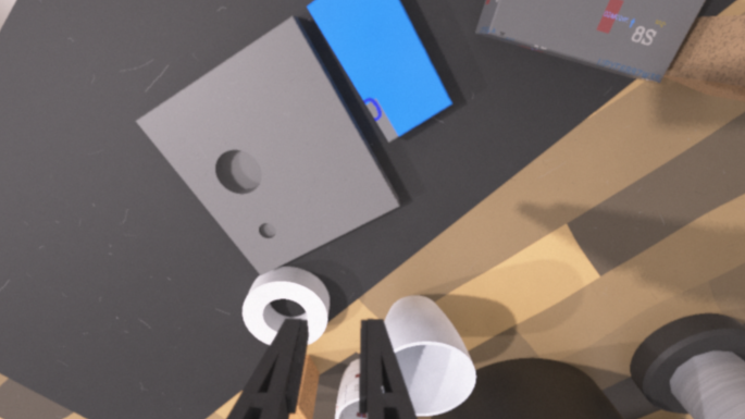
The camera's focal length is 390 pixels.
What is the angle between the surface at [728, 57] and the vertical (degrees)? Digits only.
0
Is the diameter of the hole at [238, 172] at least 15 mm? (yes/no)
yes
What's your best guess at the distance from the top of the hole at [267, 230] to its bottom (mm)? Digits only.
4
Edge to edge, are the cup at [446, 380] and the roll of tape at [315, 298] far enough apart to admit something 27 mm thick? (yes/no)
yes
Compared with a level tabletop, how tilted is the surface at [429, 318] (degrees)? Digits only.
80
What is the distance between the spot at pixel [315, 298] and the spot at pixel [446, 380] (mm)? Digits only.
107
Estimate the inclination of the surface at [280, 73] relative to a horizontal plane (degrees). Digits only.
0
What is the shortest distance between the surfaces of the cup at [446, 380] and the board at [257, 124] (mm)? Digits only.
66
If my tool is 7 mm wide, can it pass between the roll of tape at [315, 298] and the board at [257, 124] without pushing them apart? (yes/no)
no
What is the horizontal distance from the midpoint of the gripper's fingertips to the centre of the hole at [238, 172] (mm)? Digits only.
69
